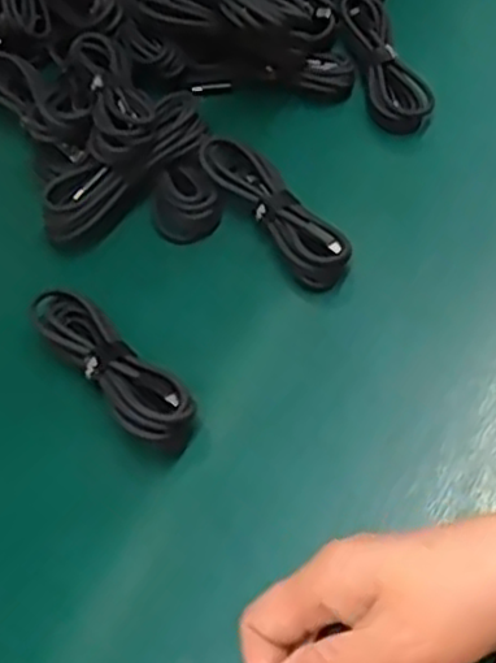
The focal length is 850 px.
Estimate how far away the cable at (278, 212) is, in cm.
48.7
